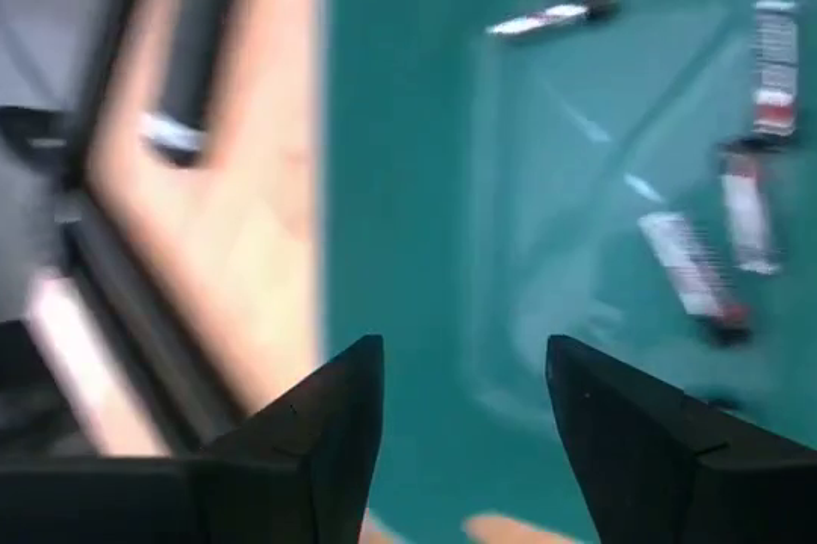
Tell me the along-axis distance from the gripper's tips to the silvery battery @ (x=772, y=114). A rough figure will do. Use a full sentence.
Only counting the approach direction, the silvery battery @ (x=772, y=114) is forward of the fingertip plane by 6 cm.
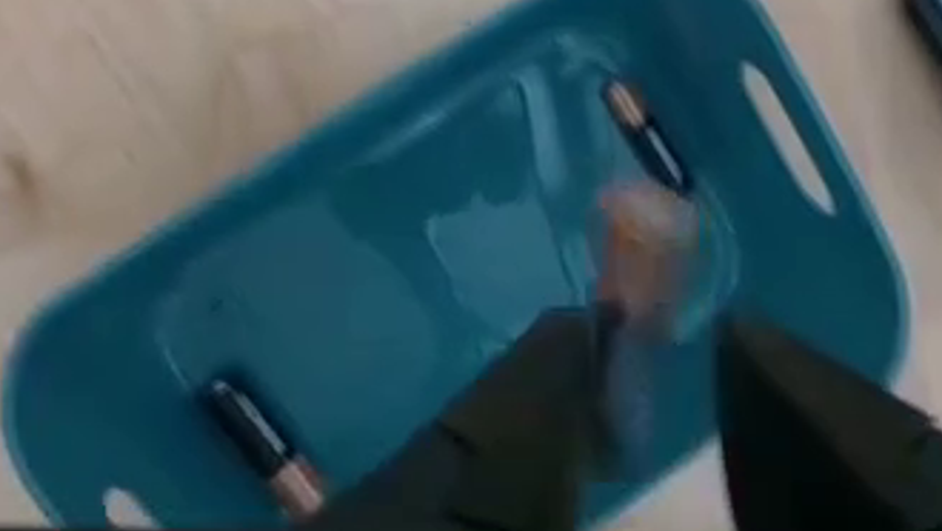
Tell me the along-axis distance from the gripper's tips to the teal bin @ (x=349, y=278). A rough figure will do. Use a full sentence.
Only counting the approach direction, the teal bin @ (x=349, y=278) is forward of the fingertip plane by 17 cm.
